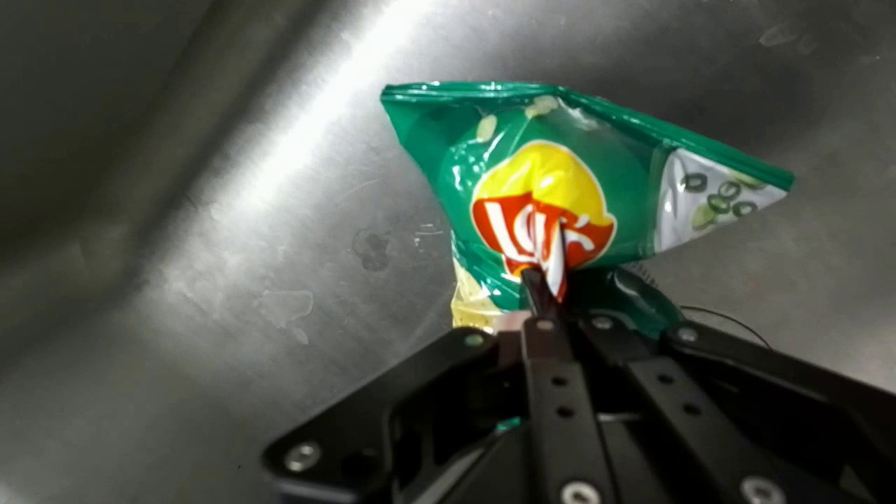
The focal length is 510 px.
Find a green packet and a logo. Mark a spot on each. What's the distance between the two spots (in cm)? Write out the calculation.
Green packet: pixel (577, 184), depth ≈ 13.9 cm
Logo: pixel (542, 219), depth ≈ 14.2 cm
Gap in the image plane ≈ 1.3 cm
Depth gap = 14.2 - 13.9 = 0.3 cm
Distance = sqrt(gap in the image plane^2 + depth gap^2) = sqrt(1.3^2 + 0.3^2) = 1.3 cm
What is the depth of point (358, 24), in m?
0.21
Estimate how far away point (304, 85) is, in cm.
23.0
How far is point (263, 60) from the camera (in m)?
0.22
